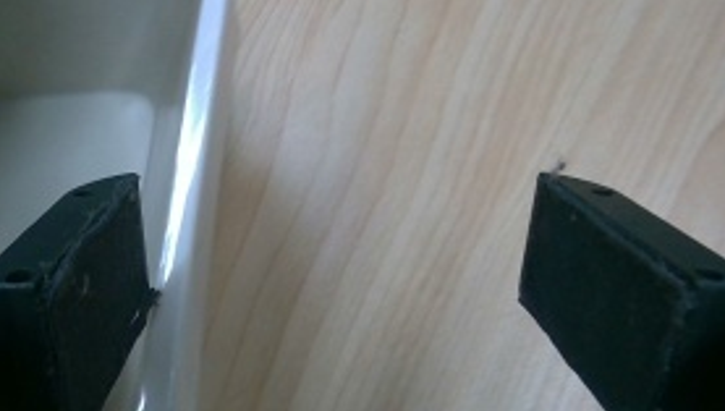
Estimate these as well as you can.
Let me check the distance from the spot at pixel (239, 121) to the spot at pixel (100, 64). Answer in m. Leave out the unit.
0.056
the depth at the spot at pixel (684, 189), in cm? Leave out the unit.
18.7
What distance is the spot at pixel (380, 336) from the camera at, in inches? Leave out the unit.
6.5
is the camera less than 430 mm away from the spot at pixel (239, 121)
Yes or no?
yes
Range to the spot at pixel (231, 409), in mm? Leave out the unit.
156
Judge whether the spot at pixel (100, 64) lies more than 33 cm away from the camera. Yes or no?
no
